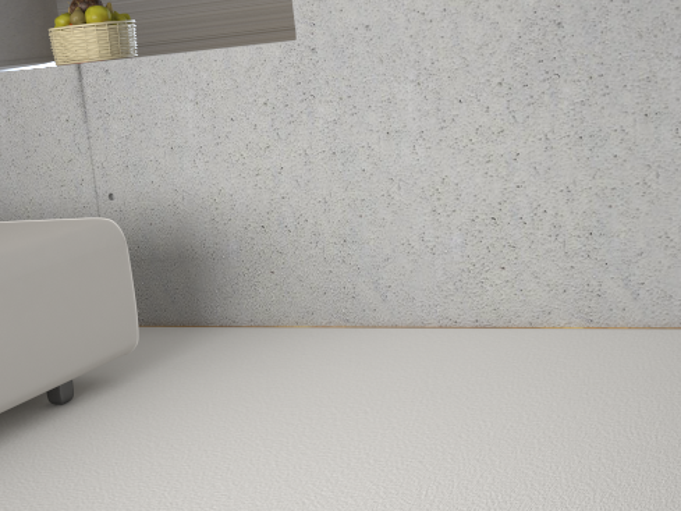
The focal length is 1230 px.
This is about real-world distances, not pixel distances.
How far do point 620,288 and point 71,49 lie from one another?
7.99ft

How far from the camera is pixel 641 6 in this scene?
3.66 metres

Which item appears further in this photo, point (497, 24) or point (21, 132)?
point (21, 132)

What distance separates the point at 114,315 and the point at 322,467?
1.14m

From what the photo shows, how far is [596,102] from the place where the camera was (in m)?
3.79

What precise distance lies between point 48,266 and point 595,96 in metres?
1.73

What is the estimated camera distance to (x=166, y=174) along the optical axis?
15.0 feet

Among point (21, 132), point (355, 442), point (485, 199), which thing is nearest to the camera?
point (355, 442)

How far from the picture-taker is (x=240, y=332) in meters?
4.46

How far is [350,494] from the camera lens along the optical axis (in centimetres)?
279

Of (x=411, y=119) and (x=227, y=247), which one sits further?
(x=227, y=247)

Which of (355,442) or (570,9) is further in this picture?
(570,9)

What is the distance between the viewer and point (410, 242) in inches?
164

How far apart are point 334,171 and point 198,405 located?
1.03 m

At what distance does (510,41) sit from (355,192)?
77 cm

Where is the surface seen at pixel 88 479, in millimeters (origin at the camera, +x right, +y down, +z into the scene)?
(-617, 546, 3106)

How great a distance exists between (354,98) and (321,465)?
156 centimetres

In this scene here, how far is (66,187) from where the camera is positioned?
4784mm

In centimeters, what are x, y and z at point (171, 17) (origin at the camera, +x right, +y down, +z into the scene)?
(-127, -180, 923)

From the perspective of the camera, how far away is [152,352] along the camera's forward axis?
431 centimetres

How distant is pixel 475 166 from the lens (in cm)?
401

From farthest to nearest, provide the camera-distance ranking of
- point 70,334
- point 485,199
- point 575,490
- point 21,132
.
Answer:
point 21,132
point 485,199
point 70,334
point 575,490

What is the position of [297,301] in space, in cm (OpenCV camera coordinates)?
(-15, 16, 442)
